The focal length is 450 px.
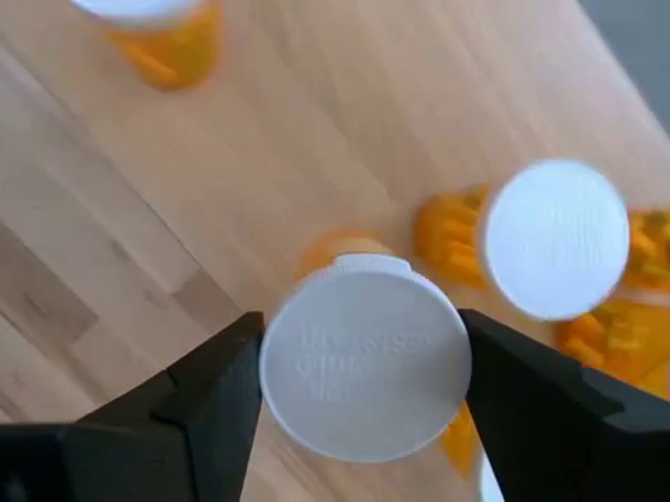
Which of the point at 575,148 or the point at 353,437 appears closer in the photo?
the point at 353,437

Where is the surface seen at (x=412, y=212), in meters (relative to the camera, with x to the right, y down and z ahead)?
(0.031, -0.015, 0.181)

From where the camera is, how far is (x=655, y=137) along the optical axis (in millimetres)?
200

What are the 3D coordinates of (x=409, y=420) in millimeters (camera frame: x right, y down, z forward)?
(15, 35, 94)

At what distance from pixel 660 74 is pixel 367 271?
1.53 meters

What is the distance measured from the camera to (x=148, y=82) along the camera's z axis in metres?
0.16

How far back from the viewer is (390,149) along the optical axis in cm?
17.7

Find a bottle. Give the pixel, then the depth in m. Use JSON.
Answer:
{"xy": [366, 357], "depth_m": 0.091}

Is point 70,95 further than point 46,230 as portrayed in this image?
No

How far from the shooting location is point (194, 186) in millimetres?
166

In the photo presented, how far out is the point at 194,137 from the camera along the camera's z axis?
6.50 inches

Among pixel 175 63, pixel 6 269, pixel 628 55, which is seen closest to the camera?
pixel 175 63

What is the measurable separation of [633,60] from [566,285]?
1.42m

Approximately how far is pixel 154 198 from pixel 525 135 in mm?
149

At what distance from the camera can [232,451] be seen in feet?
0.25

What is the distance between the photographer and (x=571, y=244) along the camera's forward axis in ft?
0.41

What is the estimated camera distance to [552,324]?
197mm

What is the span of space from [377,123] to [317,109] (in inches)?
0.94
